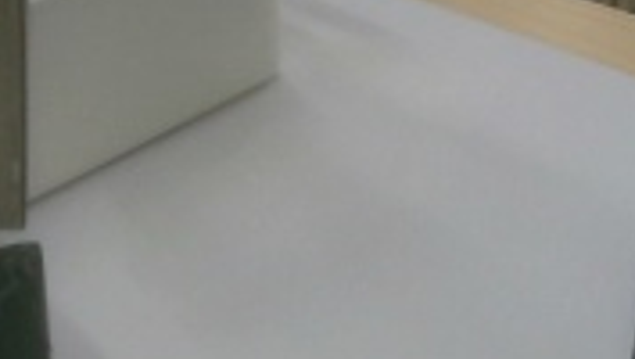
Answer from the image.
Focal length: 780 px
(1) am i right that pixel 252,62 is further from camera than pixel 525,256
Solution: Yes.
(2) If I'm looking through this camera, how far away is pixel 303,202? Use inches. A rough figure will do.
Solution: 14
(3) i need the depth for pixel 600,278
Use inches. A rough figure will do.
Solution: 12
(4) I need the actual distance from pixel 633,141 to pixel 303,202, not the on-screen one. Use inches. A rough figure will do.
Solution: 6
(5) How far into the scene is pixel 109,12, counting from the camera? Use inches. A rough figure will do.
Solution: 14
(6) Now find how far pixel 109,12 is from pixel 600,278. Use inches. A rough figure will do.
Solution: 9
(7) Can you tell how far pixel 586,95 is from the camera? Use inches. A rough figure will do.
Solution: 16
